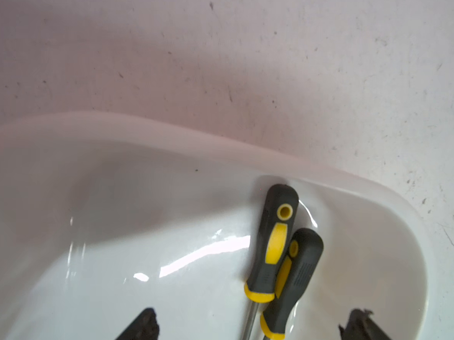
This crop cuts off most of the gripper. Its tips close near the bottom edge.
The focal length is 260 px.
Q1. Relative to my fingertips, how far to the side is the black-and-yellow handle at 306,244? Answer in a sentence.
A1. Compared with the fingertips, the black-and-yellow handle at 306,244 sits off to the side by 2.9 cm right.

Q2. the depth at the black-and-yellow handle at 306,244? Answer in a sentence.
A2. The black-and-yellow handle at 306,244 appears at a camera distance of 13.4 cm.

